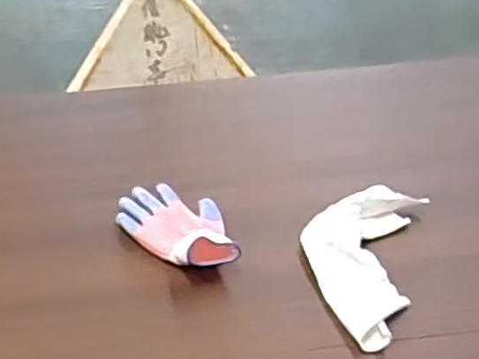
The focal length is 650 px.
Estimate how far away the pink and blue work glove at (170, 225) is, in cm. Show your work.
Opposite edges: (118, 207), (239, 247)
Real span ≈ 15.8 cm
Apparent span = √((239 - 118)² + (247 - 207)²) = 127 px
Depth = focal length × real span / apparent span = 650 × 15.8 / 127 = 80.9 cm
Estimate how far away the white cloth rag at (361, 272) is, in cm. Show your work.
Opposite edges: (370, 185), (370, 353)
Real span ≈ 19.1 cm
Apparent span = 353 - 185 = 168 px
Depth = focal length × real span / apparent span = 650 × 19.1 / 168 = 73.9 cm
